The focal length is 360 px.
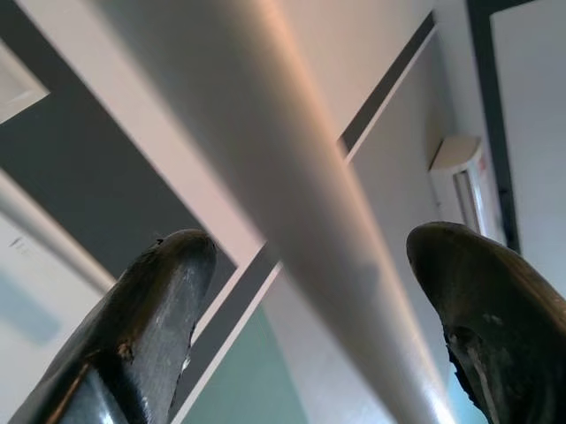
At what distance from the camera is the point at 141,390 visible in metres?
0.06

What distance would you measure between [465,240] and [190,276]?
6.0 centimetres

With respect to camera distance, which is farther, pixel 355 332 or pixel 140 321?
pixel 355 332

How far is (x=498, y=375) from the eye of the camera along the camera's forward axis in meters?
0.07

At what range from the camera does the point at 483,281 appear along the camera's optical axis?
0.231 feet

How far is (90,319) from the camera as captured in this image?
6.2 centimetres

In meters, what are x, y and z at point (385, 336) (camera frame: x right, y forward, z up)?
(0.029, 0.100, -0.037)

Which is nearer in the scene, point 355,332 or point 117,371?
point 117,371

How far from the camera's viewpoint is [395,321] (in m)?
0.10

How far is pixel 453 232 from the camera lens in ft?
0.27

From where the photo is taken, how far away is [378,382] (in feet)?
0.36

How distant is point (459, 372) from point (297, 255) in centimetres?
4.4

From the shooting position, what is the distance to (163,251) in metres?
0.08

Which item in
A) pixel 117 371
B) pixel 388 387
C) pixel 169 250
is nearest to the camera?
pixel 117 371

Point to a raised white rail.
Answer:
[291,177]

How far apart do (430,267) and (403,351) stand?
31 millimetres

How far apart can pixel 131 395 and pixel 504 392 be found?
0.213 feet

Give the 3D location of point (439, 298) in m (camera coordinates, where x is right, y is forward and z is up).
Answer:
(0.038, 0.086, -0.022)
